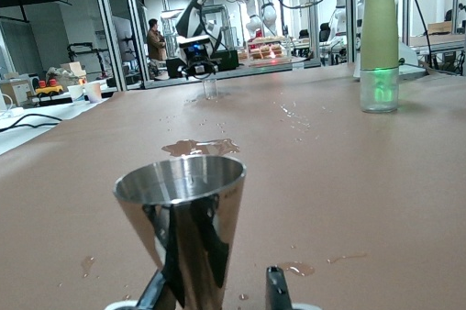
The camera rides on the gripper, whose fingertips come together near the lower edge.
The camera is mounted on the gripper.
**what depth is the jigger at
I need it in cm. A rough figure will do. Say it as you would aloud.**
ten centimetres

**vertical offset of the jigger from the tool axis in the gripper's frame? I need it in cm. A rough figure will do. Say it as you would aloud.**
up six centimetres

